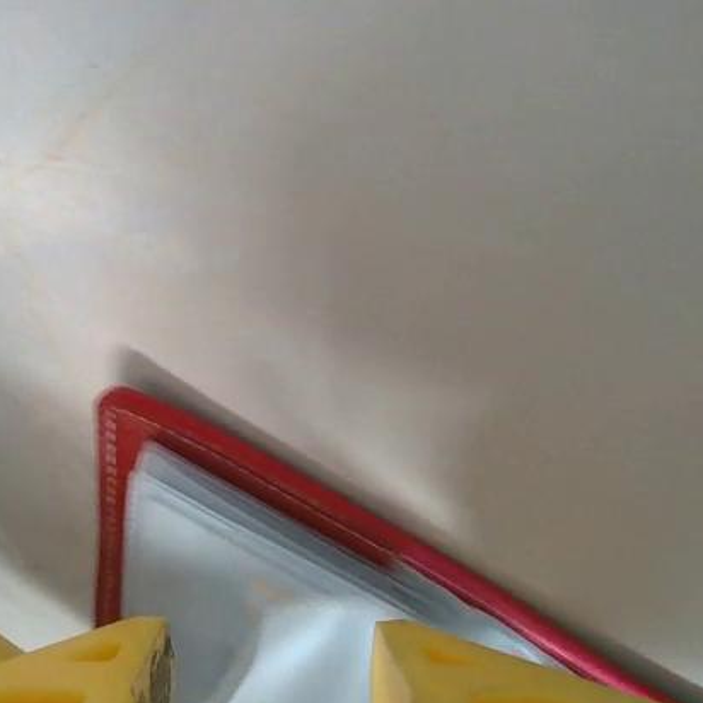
To line the gripper up with the red card in its own frame, it must move 0.016 meters up.
The sideways correction needed to align the end effector with the red card is 0.025 meters left.
Looking down the gripper's axis, the fingertips are behind the red card by 0.039 meters.
